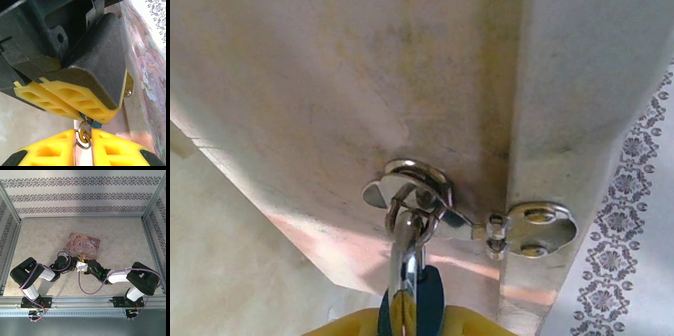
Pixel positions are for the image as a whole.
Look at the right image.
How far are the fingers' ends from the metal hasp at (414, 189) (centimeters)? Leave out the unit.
3.9
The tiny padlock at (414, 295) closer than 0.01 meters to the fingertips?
nope
